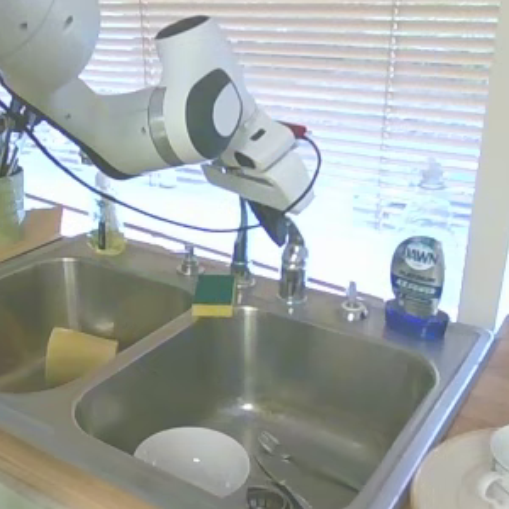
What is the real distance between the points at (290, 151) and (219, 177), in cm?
15.1
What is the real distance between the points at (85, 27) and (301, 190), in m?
0.363
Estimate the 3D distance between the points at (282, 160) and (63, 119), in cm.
26.7
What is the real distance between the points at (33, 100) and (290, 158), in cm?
31.7
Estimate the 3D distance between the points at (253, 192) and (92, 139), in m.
0.240
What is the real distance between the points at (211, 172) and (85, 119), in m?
0.267
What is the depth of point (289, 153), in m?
0.814
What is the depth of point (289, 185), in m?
0.812
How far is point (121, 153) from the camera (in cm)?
75.5
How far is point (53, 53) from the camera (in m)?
0.536
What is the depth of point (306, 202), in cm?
83.3
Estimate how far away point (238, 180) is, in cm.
89.8
